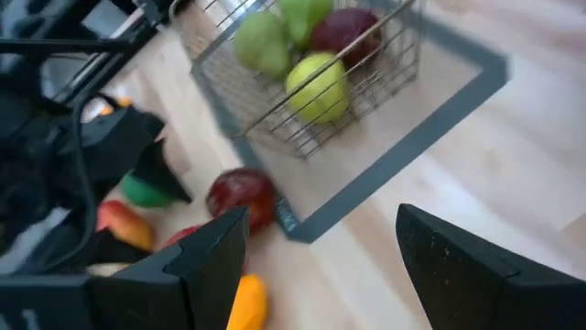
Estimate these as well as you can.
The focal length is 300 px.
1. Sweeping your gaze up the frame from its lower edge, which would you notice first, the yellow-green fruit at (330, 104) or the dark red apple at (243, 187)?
the dark red apple
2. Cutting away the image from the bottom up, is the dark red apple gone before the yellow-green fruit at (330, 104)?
yes
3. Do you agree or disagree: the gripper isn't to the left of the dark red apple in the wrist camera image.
agree
